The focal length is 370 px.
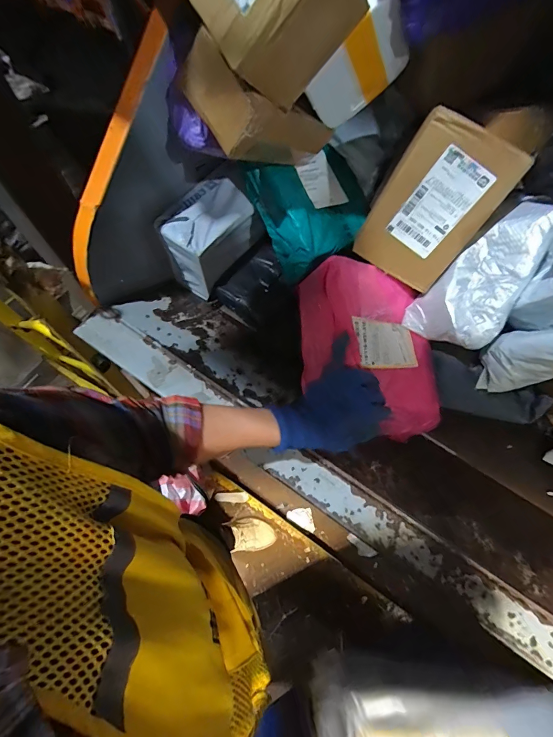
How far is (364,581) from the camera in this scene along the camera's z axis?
47.55 inches

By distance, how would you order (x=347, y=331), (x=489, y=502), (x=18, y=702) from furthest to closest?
(x=489, y=502) → (x=347, y=331) → (x=18, y=702)

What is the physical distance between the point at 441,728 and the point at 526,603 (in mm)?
265

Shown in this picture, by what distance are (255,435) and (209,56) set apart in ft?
1.570

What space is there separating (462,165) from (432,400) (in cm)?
33.0

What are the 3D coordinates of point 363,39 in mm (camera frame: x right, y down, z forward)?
(107, -407, 462)

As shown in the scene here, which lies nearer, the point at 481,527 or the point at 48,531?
the point at 48,531

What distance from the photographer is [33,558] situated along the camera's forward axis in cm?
19.0

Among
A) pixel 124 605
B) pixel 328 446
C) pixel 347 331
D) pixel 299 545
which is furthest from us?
pixel 299 545

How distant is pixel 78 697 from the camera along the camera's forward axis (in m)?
0.182

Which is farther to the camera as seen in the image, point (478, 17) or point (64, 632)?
point (478, 17)

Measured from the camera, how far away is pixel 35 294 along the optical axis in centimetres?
57.6

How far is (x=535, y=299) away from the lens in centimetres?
48.1

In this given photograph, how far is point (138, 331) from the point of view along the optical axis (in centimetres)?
65.3

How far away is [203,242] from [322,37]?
33.0 cm

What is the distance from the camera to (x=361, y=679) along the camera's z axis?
1.114 feet

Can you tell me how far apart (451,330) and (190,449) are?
0.402m

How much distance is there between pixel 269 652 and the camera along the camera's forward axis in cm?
112.4

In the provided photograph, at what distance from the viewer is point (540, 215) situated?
1.623 feet

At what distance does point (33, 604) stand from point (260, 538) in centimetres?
115.1

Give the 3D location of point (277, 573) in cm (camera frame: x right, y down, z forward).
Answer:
(0.3, 68.7, 122.2)

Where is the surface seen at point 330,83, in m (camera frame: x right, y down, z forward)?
(0.072, -0.377, 0.493)

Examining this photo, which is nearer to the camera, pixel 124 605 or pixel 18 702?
pixel 18 702
